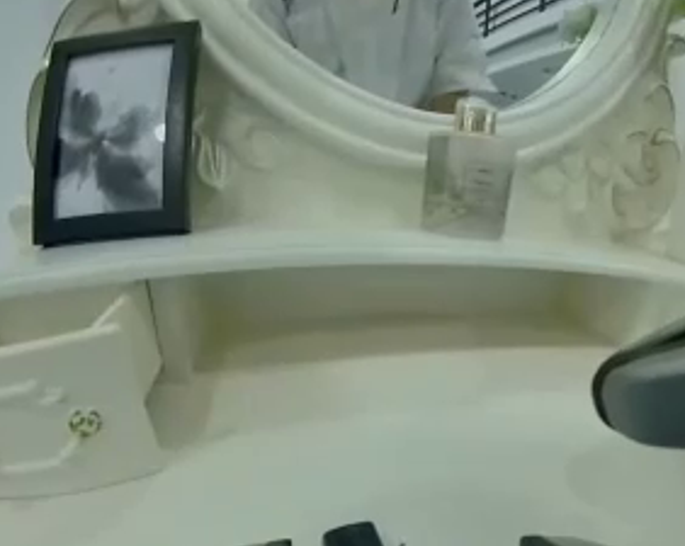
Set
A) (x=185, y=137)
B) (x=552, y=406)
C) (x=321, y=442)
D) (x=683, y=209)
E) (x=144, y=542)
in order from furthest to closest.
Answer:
(x=683, y=209), (x=185, y=137), (x=552, y=406), (x=321, y=442), (x=144, y=542)

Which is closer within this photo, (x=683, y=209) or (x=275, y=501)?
(x=275, y=501)

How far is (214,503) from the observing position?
0.468 feet

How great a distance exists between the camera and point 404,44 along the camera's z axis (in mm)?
338

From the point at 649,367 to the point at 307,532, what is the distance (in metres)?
0.141

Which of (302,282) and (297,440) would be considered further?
(302,282)

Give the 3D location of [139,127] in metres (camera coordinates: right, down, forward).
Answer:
(-0.140, -0.104, 0.246)

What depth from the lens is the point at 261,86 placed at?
282 millimetres

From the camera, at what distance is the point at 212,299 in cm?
31.3

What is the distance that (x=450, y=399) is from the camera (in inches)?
8.76

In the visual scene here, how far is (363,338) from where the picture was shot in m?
0.308

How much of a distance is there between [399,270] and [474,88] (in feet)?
0.660

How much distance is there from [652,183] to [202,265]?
0.453 metres

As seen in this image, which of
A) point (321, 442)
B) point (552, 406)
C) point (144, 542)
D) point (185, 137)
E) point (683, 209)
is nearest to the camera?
point (144, 542)

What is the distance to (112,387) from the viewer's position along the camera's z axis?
145 mm

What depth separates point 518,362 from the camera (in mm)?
272

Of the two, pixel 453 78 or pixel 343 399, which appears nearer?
pixel 343 399

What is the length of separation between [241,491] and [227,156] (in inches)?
9.99

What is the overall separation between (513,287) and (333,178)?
0.215 meters

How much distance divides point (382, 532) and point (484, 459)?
0.073 m

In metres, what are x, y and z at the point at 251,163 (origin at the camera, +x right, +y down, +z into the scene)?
(-0.076, -0.091, 0.311)

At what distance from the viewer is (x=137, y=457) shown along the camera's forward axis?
154 mm

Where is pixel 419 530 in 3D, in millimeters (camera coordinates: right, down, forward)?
(30, 108, 128)
